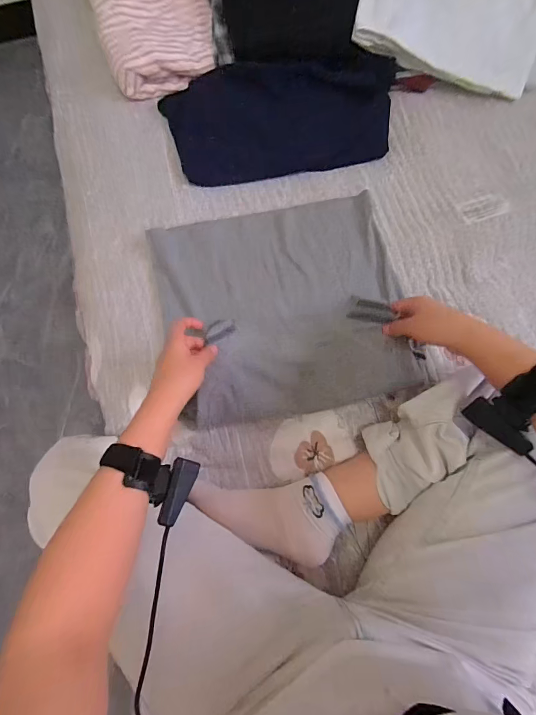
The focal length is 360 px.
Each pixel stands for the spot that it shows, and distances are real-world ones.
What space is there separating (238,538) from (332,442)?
0.622 feet

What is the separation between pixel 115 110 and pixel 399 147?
1.671 feet

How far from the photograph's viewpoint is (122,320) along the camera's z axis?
0.578 meters

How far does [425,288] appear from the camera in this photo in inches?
22.89

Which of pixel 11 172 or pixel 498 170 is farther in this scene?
pixel 11 172

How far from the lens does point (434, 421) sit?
0.430 meters

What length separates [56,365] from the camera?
3.240 ft

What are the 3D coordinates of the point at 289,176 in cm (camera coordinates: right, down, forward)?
(3.9, -31.9, 62.5)

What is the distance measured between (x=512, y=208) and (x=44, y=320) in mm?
1132

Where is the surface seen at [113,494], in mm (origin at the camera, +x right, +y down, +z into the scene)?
(-144, 127, 330)

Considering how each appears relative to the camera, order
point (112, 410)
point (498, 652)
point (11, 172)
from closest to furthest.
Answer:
point (498, 652), point (112, 410), point (11, 172)

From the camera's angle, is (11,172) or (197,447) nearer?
(197,447)

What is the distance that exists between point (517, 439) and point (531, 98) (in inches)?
24.75

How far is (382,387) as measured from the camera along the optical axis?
528 mm

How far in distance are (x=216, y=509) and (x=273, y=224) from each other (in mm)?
452

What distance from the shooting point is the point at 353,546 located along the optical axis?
0.515 metres

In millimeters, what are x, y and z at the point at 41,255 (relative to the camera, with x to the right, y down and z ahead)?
(-666, -301, 1046)

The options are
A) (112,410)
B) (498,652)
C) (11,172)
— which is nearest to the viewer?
(498,652)

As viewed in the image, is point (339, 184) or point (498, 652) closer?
point (498, 652)

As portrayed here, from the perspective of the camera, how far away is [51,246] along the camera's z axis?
1.045m

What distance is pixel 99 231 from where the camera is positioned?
609mm

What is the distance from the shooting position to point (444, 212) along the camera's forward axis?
595 mm

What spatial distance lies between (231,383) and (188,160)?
398 millimetres
